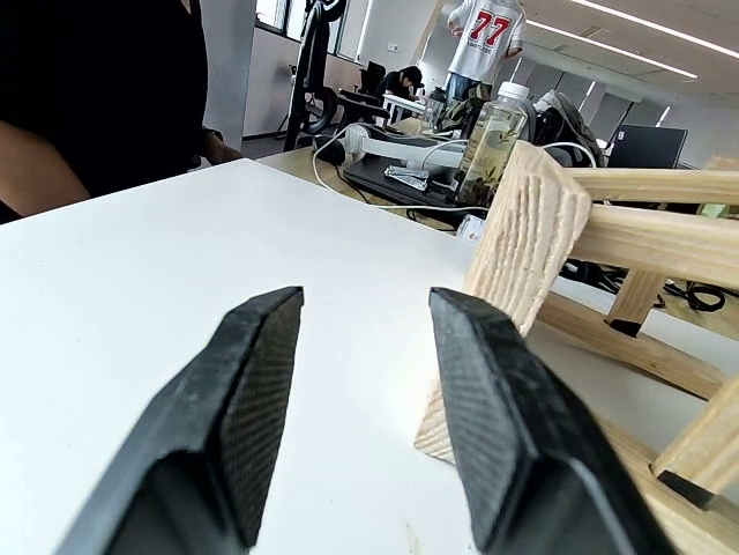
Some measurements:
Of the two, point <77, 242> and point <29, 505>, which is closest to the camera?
Point <29, 505>.

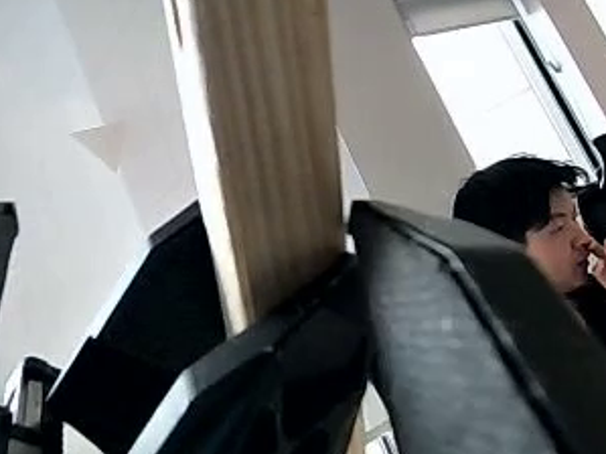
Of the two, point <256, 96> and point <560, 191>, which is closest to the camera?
Point <256, 96>.

